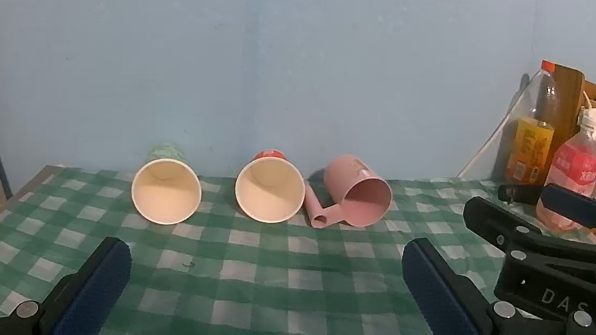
Suppose the left side of the image were blacked out. Would the green paper cup at (166,191) be hidden?
Answer: yes
From the camera's view, which side of the green paper cup at (166,191) faces away from the handle, left or right, so a sideways reach there won't hit the handle?
Answer: left
